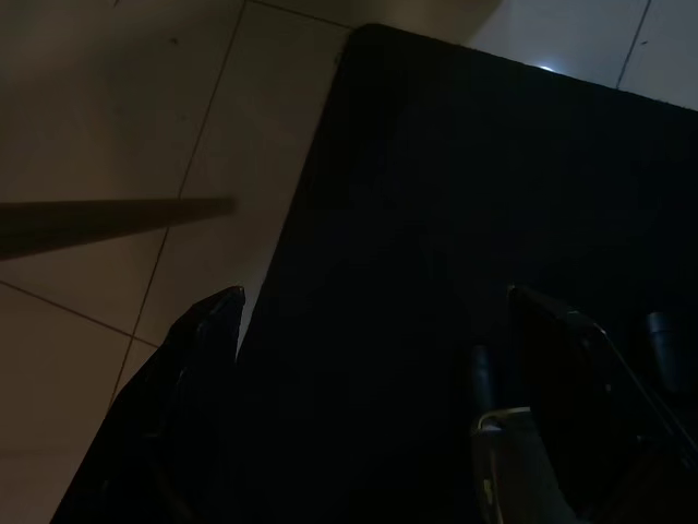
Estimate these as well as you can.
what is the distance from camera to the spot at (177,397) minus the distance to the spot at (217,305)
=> Just about -2.4 cm.
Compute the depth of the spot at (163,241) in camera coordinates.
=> 68.3 cm, roughly.
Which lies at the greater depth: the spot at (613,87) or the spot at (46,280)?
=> The spot at (46,280) lies farther out.
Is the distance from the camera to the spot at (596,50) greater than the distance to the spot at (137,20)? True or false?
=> False
